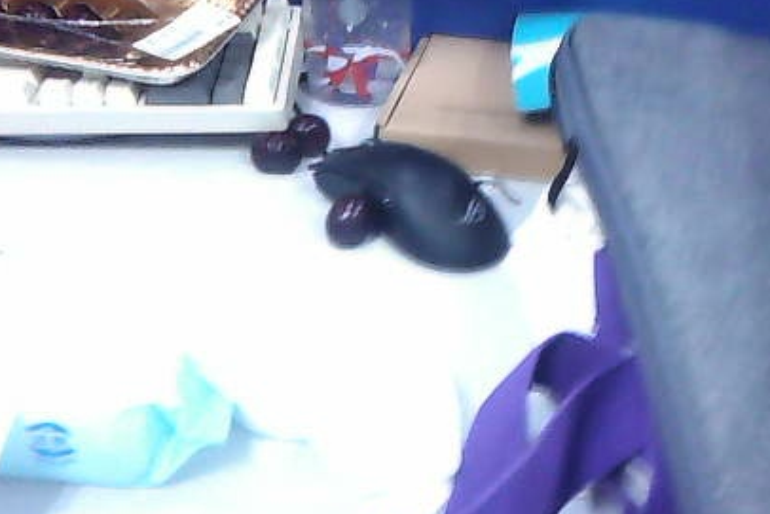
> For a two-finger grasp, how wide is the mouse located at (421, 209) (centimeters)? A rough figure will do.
5 cm.
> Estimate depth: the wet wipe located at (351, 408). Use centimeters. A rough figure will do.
34 cm.
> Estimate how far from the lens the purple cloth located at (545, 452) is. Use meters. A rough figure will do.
0.27 m.
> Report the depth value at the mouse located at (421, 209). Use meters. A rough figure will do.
0.44 m.
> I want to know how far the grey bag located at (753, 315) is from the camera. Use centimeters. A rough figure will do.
28 cm.
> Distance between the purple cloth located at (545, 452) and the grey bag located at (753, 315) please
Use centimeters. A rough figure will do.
8 cm.
